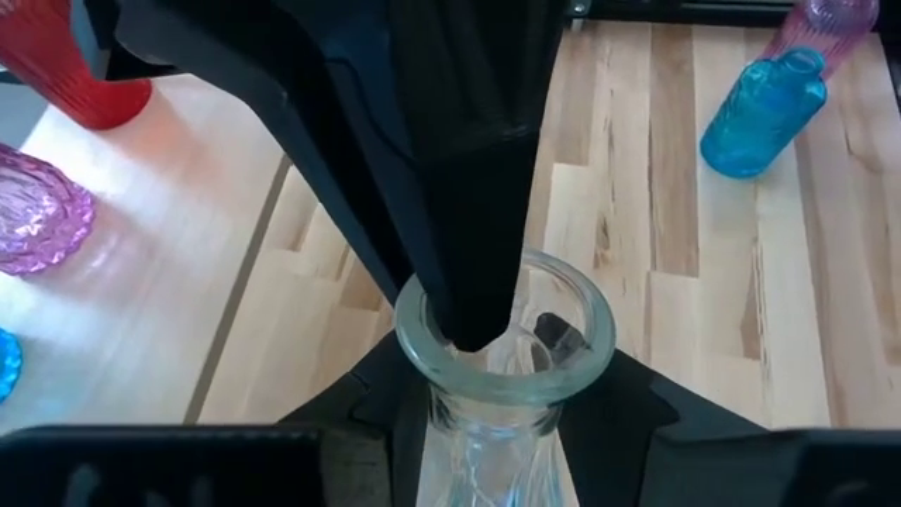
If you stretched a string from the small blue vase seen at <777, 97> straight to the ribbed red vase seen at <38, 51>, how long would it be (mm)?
509 millimetres

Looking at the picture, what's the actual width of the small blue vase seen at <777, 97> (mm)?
Somewhere near 65 millimetres.

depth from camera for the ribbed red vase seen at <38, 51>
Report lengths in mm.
About 266 millimetres.

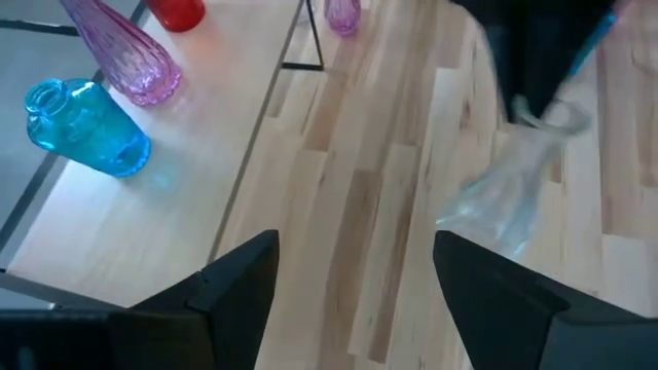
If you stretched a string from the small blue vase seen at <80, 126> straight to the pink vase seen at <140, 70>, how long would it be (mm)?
98 millimetres

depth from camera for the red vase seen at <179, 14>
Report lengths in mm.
About 393 millimetres.

